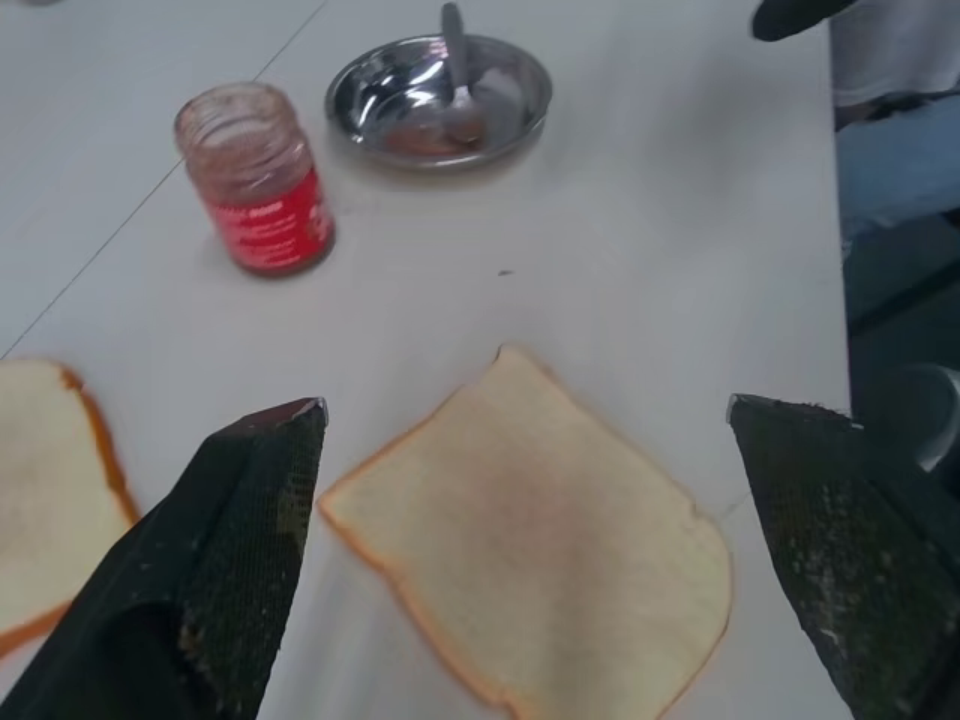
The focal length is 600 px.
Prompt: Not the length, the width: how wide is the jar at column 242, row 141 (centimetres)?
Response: Looks like 5.3 centimetres.

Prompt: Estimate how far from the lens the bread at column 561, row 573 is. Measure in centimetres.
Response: That's 21.8 centimetres.

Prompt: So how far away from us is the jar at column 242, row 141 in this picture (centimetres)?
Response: I'd say 25.8 centimetres.

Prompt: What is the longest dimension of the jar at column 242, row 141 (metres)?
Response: 0.090 metres.

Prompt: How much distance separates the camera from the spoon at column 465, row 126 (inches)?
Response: About 14.8 inches.

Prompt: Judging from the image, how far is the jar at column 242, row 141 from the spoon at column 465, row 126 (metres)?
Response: Looks like 0.163 metres.

